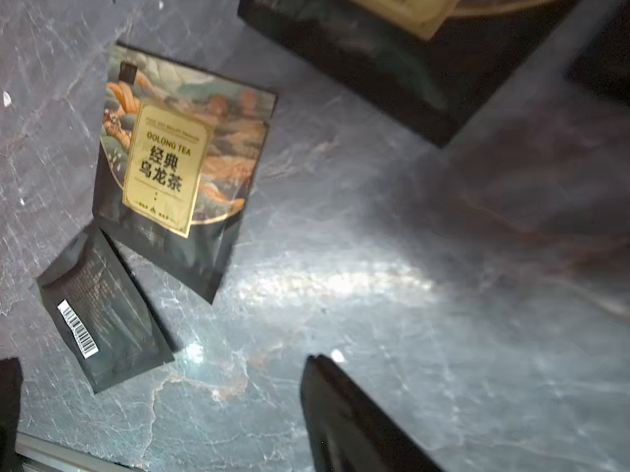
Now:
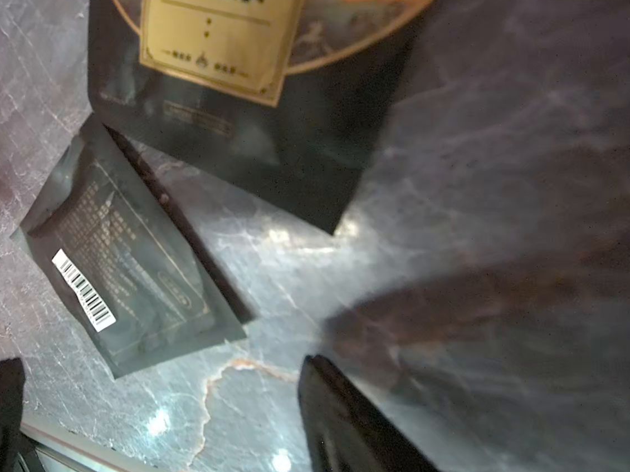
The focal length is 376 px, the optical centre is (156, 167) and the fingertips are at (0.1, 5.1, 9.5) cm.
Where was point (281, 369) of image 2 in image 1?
[194, 381]
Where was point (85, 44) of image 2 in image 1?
[93, 182]
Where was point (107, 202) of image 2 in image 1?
[99, 273]
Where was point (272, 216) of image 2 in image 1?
[187, 291]
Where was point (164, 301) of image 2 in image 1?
[130, 337]
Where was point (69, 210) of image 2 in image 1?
[74, 275]
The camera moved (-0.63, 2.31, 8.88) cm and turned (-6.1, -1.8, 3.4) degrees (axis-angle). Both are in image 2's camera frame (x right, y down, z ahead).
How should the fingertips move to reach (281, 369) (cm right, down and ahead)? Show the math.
Match in image 1: (194, 381)
Lens distortion: small
With the camera's turn undone = (194, 381) rotated by (6.1, 1.8, -3.4) degrees = (215, 329)
Disparity in x = 215 - 281 = -66 px
Pixels from centre = 215 - 156 = 59 px
Depth = (focal length × move right - pixels from centre × move ahead) / disparity = (376 × (-0.63) - 59 × 8.88) / (-66) = (-236.88 - 523.92) / (-66) = -760.8 / (-66) = 11.5 cm
Right of the camera ≈ 3.8 cm
Down from the camera ≈ 5.8 cm
From the fingertips = (right, down, depth) - fingertips = (3.8, 5.8, 11.5) - (0.1, 5.1, 9.5) = (3.7, 0.7, 2.0) cm
Between the fingers? maybe
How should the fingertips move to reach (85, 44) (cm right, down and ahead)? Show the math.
Match in image 1: (93, 182)
Lens distortion: small, but non-square pixels can throw off triangulation
Depth by eye ≈ 11.8 cm
Right of the camera ≈ -2.2 cm
Down from the camera ≈ -3.6 cm
From the fingertips = (right, down, depth) - fingertips = (-2.2, -3.6, 11.8) - (0.1, 5.1, 9.5) = (-2.3, -8.7, 2.3) cm
Between the fingers? no
